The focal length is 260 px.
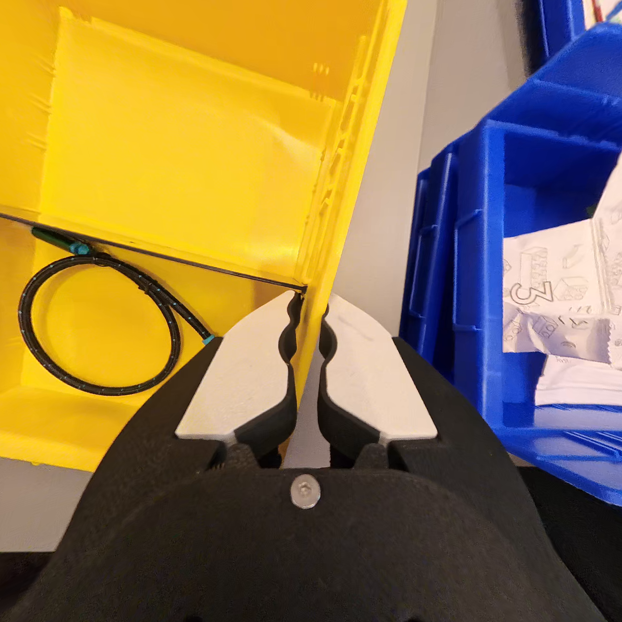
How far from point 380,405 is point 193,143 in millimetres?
194

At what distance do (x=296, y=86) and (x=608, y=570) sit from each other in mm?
560

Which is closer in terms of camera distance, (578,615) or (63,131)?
(578,615)

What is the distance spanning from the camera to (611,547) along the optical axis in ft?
0.995

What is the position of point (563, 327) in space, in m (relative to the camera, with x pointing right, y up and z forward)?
(0.159, -0.010, 0.164)

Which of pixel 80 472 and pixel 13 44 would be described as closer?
pixel 13 44

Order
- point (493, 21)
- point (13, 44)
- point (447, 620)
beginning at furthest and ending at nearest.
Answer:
point (493, 21), point (13, 44), point (447, 620)

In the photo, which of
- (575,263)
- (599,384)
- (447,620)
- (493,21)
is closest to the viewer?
(447,620)

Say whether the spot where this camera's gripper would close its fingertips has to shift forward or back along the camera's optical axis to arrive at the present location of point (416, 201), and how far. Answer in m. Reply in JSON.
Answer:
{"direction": "forward", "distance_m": 0.108}

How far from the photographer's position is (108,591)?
0.039m

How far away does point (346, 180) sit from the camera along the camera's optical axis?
0.343ft

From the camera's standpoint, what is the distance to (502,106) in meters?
0.161

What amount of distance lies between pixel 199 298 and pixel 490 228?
201 mm

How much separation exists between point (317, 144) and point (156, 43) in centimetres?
11.3

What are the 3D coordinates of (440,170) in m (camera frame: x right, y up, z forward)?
(0.107, 0.117, 0.216)

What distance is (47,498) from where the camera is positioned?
22.0 centimetres

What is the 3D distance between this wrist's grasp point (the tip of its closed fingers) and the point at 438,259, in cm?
13.5

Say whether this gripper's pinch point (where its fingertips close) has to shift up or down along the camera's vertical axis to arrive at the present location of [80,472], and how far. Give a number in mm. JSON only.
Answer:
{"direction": "down", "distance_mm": 144}

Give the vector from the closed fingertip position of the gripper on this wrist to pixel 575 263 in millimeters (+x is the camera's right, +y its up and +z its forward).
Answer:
(184, 25, 36)

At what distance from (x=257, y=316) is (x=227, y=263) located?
0.084 metres

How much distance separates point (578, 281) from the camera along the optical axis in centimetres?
18.0

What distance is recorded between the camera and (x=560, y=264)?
18.4 centimetres

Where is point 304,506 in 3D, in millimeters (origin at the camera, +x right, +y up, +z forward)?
(-1, -36, 48)

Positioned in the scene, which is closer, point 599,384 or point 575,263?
point 575,263

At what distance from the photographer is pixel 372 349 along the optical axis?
90 millimetres

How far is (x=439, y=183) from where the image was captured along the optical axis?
217mm

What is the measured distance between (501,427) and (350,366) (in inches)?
5.26
